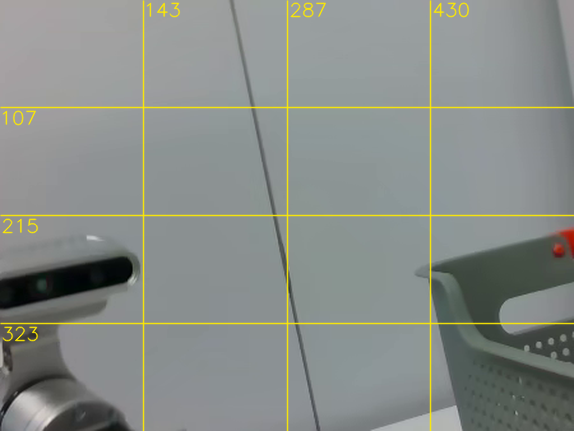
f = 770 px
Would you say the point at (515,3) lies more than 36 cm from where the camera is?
Yes
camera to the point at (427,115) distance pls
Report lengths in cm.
85.9 cm from the camera.
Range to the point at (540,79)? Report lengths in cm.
It's 88.4 cm away.
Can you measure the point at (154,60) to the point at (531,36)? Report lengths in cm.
Best guess: 42.1 cm.
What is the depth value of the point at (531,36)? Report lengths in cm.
It's 87.9 cm away.
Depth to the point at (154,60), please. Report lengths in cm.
About 79.1 cm.
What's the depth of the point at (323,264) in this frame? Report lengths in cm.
83.7 cm or so.
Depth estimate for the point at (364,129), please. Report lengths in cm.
Depth: 84.4 cm.
